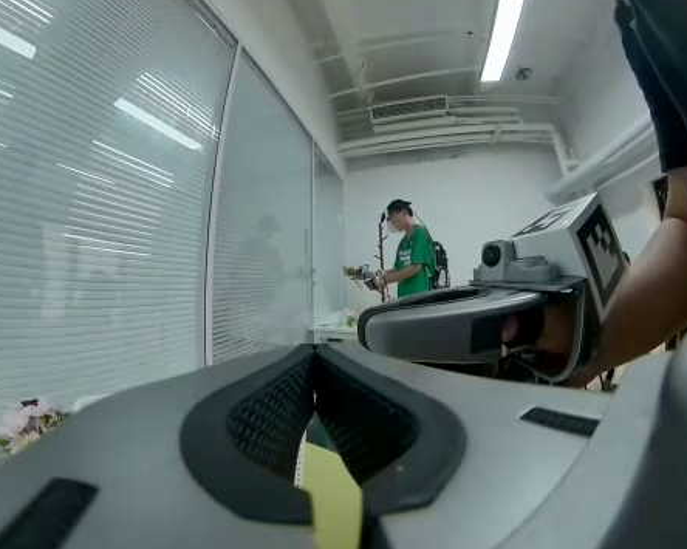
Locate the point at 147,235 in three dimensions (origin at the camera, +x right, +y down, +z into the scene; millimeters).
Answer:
(-576, -94, 544)

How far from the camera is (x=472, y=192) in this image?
2.68 m

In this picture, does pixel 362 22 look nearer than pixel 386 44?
Yes

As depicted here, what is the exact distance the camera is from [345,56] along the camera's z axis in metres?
1.68

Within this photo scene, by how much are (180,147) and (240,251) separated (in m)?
0.49

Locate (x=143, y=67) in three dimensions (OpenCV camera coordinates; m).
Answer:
(-0.620, -0.628, 0.385)

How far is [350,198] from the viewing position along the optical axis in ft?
9.44

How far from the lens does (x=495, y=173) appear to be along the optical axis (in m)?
2.62

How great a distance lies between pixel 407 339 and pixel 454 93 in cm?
339.3

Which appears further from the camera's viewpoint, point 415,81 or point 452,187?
point 452,187

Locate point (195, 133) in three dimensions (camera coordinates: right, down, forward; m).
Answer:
(-0.543, -0.508, 0.652)

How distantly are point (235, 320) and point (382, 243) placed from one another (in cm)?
210.7

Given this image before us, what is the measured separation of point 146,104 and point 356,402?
2.941 feet

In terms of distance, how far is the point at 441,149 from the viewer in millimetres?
2731

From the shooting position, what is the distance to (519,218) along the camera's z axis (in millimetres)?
2597

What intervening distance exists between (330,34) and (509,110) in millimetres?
2161

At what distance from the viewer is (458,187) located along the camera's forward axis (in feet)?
8.89

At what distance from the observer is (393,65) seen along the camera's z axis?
190.0cm

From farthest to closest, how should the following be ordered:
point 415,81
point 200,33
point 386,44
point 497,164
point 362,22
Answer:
point 497,164, point 415,81, point 386,44, point 362,22, point 200,33

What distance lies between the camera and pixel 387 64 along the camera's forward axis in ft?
6.18

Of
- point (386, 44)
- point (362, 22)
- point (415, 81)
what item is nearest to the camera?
point (362, 22)

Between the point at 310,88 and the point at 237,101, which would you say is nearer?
the point at 237,101

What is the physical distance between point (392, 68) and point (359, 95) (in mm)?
487
